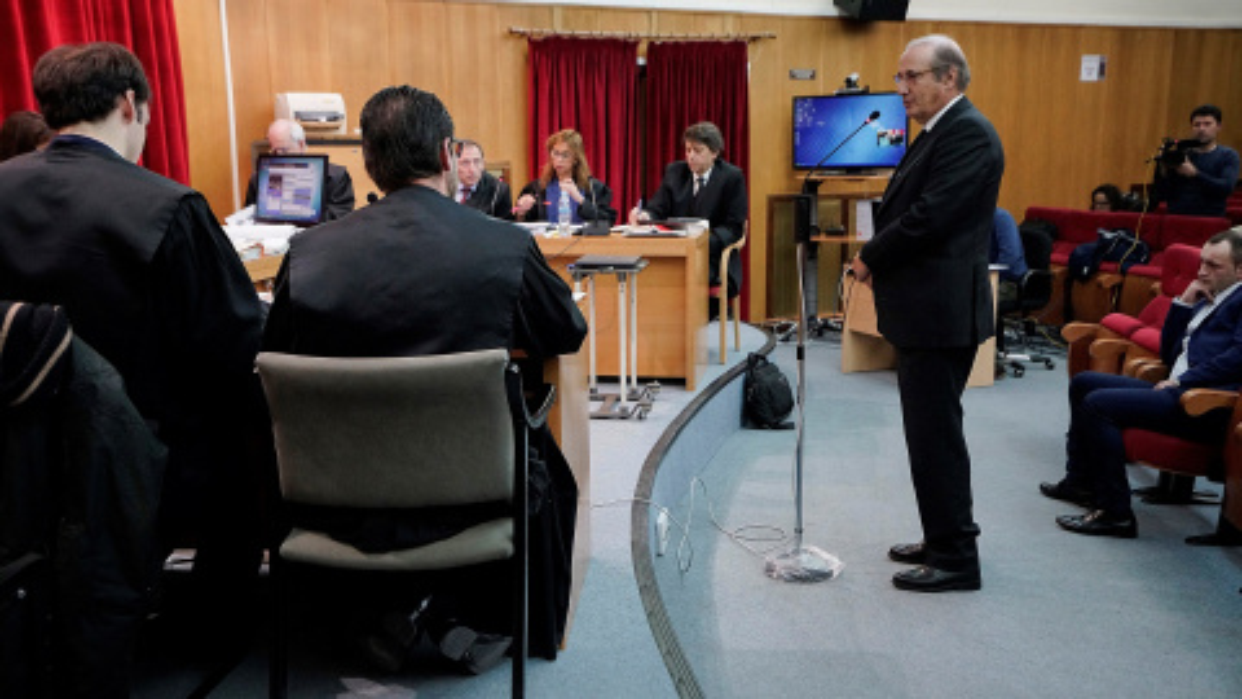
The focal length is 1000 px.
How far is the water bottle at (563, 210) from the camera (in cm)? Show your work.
Edge pixels: (564, 189), (560, 230)
Actual size ≈ 23.5 cm
Apparent size = √((564 - 560)² + (230 - 189)²) = 41 px
Distance = focal length · actual size / apparent size = 1000 · 23.5 / 41 = 573.2 cm
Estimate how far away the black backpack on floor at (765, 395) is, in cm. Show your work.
Edge pixels: (765, 355), (766, 429)
Actual size ≈ 37.6 cm
Apparent size = √((766 - 765)² + (429 - 355)²) = 74 px
Distance = focal length · actual size / apparent size = 1000 · 37.6 / 74 = 508.1 cm
